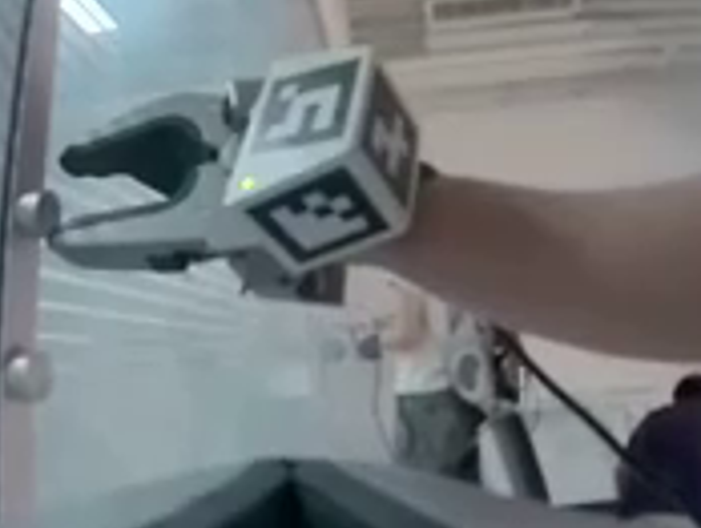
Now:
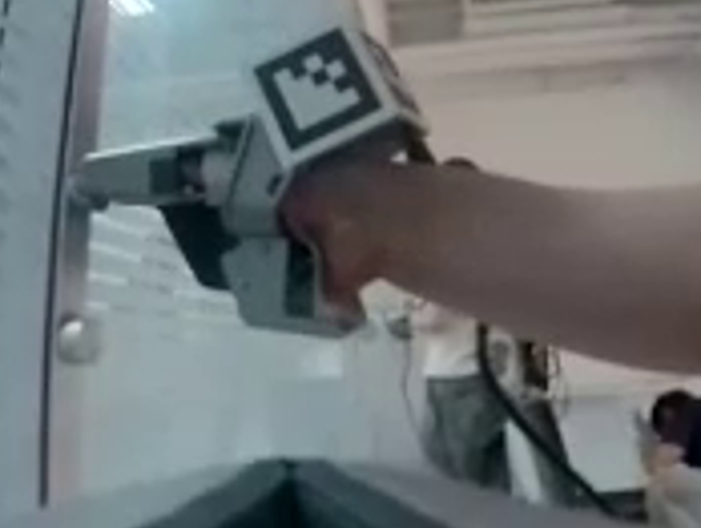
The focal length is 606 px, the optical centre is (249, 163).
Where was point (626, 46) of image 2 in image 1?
[587, 59]
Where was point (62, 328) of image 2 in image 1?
[9, 364]
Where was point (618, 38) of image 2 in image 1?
[579, 51]
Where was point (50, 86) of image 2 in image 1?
out of view
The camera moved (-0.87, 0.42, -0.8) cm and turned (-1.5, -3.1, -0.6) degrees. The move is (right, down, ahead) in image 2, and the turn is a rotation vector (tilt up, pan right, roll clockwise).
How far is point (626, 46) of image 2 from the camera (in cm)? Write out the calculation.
In image 1: (587, 59)
Lens distortion: too large to triangulate
Depth: about 336.0 cm
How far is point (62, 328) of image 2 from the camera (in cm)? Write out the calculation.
In image 1: (9, 364)
Lens distortion: too large to triangulate
Depth: about 35.0 cm
